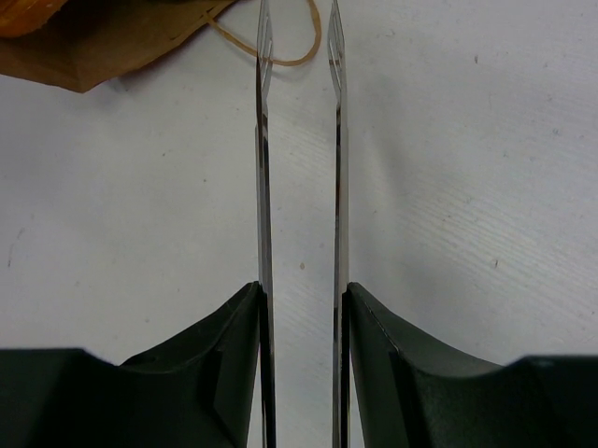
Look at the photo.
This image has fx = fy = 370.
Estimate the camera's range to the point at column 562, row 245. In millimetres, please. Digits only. 209
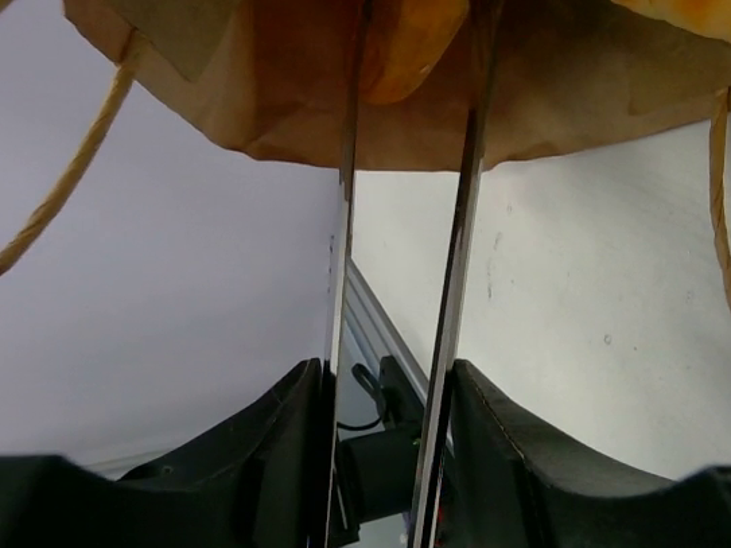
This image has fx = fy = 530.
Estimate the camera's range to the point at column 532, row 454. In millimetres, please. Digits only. 79
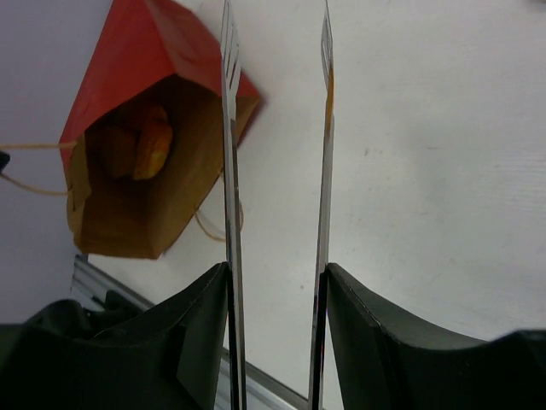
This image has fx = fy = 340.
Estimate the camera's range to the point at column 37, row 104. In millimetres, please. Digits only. 676
